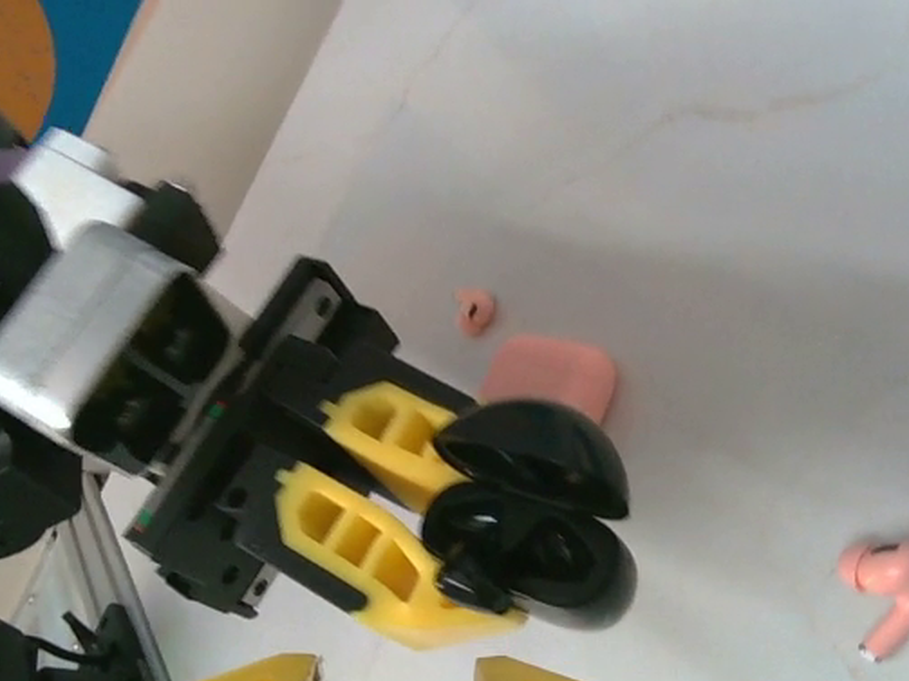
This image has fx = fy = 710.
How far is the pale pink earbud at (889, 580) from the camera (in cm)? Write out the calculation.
Actual span ≈ 2.5 cm
Edge pixels: (880, 546), (906, 640)
Span in the image = √((906 - 880)² + (640 - 546)²) = 98 px
Depth = focal length · actual span / span in the image = 710 · 2.5 / 98 = 18.1 cm
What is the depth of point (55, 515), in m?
0.254
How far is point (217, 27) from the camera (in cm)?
62.8
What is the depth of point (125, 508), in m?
0.624
